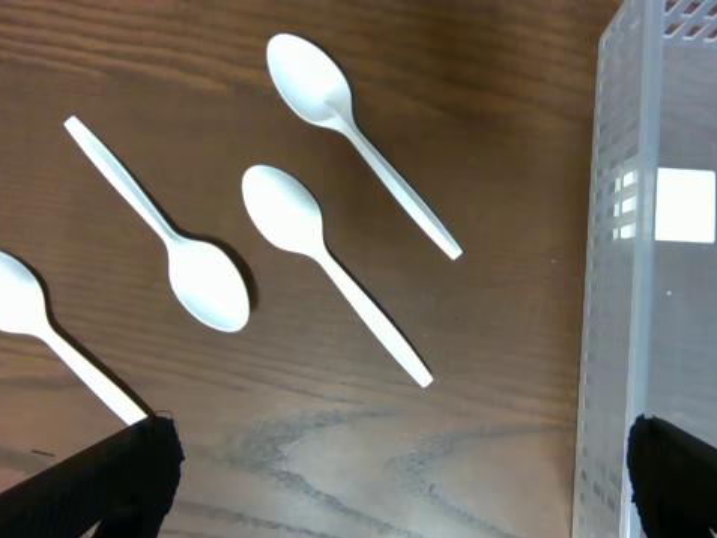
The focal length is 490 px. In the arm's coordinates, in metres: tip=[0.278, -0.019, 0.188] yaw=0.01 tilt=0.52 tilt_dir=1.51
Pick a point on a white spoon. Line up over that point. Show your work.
White spoon: at (2, 286)
Going straight down, the gripper lands at: (383, 349)
Error right in the image ≈ -0.229 m
Error up in the image ≈ 0.034 m
Image right, in the arm's axes = (cos(yaw), sin(yaw)) = (cos(0.01), sin(0.01)) = (1.000, 0.010)
Image up, in the arm's axes = (-sin(yaw), cos(yaw)) = (-0.010, 1.000)
Move = error right · image right + error up · image up = -0.229 · (1.000, 0.010) + 0.034 · (-0.010, 1.000) = (-0.229, 0.032) m
Goal = tip + move = (0.278, -0.019) + (-0.229, 0.032) = (0.049, 0.013) m
Distance to move = √((-0.229)² + 0.032²) = 0.231 m
Lined up before moving (within 0.02 m)? 0.231 ≥ 0.02, so no
